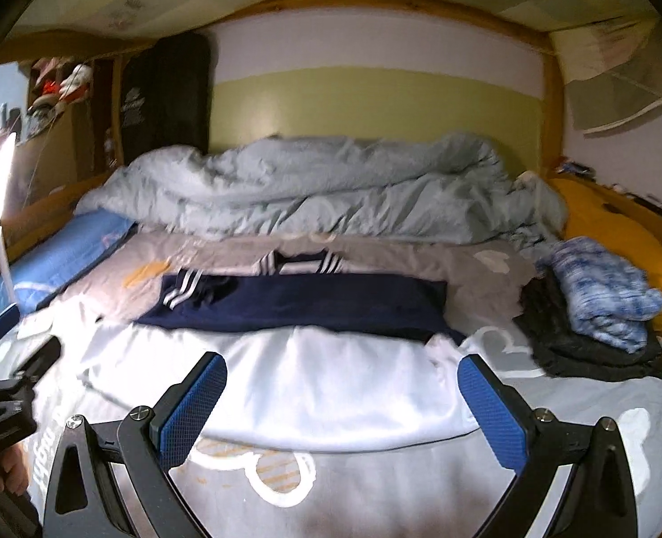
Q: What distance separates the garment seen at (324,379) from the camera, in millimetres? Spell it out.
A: three hundred fourteen millimetres
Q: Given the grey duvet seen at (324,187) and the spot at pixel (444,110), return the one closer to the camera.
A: the grey duvet seen at (324,187)
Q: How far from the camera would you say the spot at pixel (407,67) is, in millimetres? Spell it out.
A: eight hundred thirty-three millimetres
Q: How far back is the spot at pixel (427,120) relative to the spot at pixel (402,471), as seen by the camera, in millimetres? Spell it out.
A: seven hundred fourteen millimetres
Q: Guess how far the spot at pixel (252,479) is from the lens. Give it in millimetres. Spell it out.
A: two hundred three millimetres
